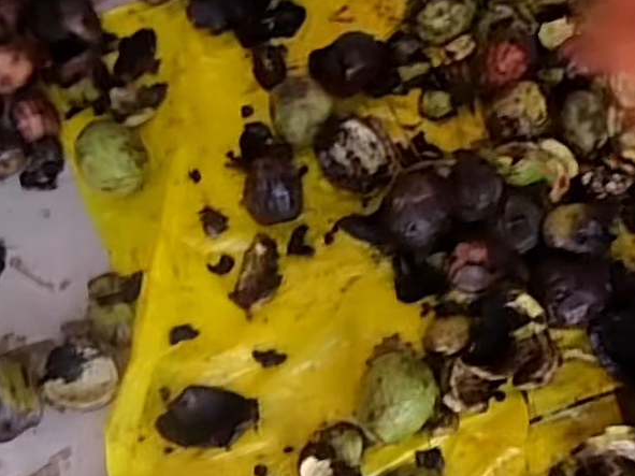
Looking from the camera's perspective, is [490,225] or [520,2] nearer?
[490,225]

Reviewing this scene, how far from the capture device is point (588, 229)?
0.419m

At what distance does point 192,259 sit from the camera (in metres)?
0.463

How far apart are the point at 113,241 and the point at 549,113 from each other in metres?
0.289

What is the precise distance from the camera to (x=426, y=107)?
494 millimetres

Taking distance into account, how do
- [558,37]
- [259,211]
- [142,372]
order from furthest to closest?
[558,37] → [259,211] → [142,372]

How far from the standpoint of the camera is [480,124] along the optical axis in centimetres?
49.4

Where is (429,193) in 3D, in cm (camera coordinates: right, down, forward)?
(6.6, -2.5, 42.8)

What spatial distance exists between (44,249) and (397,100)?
0.256 meters

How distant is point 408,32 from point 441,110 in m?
0.068

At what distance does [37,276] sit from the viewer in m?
0.470

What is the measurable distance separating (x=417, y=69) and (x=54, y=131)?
0.252m

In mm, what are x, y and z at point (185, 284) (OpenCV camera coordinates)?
(-82, 29, 454)

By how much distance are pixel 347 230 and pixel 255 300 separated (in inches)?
2.82

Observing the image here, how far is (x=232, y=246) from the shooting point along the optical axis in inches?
18.26

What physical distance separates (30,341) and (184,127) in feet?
0.557

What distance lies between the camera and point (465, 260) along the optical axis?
41.7 cm

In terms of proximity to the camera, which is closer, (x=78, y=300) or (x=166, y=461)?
(x=166, y=461)

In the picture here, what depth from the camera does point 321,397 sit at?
0.421 metres

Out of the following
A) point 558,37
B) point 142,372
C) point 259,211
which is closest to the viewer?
point 142,372

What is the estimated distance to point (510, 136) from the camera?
45.5 cm

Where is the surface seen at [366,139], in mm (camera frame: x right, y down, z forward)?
(32, -63, 472)

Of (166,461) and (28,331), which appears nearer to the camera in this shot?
(166,461)
